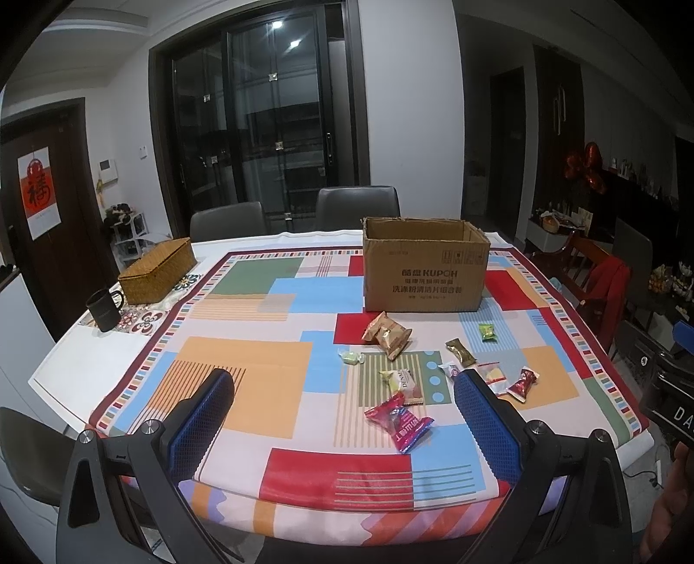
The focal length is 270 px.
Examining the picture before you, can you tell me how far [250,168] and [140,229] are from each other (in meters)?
1.124

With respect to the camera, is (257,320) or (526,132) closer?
(257,320)

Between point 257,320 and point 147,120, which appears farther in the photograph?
point 147,120

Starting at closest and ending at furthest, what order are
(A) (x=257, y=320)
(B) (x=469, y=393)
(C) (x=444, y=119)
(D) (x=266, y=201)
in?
(B) (x=469, y=393) → (A) (x=257, y=320) → (C) (x=444, y=119) → (D) (x=266, y=201)

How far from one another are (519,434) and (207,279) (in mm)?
795

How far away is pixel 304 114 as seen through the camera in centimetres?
140.9

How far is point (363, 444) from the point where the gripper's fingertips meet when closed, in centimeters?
22.5

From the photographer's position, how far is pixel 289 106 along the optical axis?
1.377m

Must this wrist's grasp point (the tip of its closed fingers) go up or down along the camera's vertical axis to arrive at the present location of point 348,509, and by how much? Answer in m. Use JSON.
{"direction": "down", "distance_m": 0.198}

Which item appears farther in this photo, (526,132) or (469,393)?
(526,132)

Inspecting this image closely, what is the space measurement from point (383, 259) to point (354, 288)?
163 millimetres

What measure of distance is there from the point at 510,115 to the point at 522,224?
1.376m

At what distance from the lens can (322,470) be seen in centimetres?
26.6

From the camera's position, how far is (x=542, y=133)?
167.8cm

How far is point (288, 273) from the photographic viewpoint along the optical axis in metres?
0.691

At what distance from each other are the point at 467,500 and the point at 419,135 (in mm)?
1659

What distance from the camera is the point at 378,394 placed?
364 mm

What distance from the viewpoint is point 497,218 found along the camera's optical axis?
306.3cm

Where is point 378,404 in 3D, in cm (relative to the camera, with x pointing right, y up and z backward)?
(4.9, -15.2, -35.0)

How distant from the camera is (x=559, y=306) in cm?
48.0

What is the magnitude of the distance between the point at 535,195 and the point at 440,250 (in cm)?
256.0

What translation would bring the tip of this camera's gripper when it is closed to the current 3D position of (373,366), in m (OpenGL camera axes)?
(0.047, -0.078, -0.280)

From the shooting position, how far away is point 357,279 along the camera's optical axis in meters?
0.642

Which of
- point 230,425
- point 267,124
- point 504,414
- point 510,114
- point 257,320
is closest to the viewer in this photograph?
point 504,414

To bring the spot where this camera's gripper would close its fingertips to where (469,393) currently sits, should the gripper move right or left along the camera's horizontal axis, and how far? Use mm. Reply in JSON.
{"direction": "right", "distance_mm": 51}

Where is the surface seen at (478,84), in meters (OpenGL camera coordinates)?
(1.861, 2.920, -2.474)

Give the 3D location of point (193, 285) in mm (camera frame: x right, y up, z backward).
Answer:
(-435, 27, -684)
